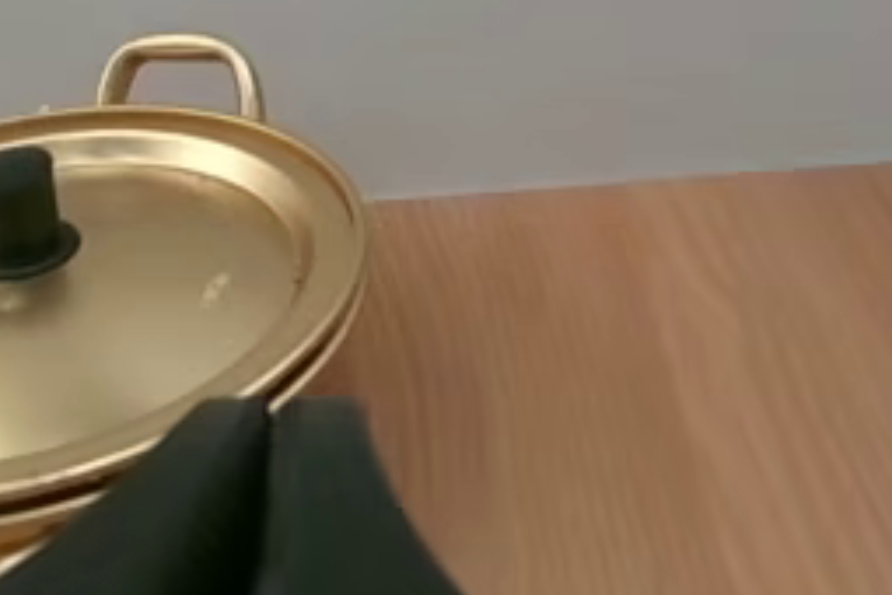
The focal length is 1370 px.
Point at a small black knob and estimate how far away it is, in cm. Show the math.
Position in the image: (19, 211)
Opposite edges: (11, 150), (27, 278)
Apparent size = √((27 − 11)² + (278 − 150)²) = 129 px
True size ≈ 3.1 cm
Depth = focal length × true size ÷ apparent size = 1370 × 3.1 ÷ 129 = 32.9 cm
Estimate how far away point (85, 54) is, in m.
0.473
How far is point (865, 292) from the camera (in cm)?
42.3
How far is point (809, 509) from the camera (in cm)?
34.2
